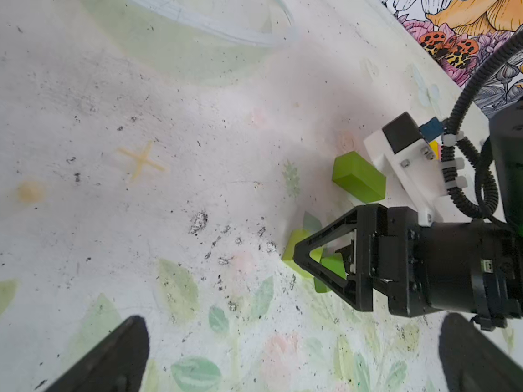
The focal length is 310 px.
gripper pushed 0.51 m where it points... still short of the lime brick at (x=357, y=177)? Reply YES or NO. NO
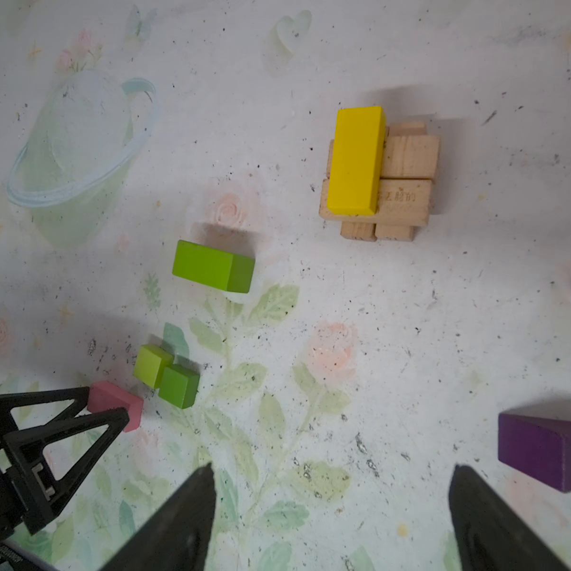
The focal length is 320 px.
gripper pushed 0.2 m where it points... still short of the wood block tower at (x=408, y=158)? Reply YES or NO. NO
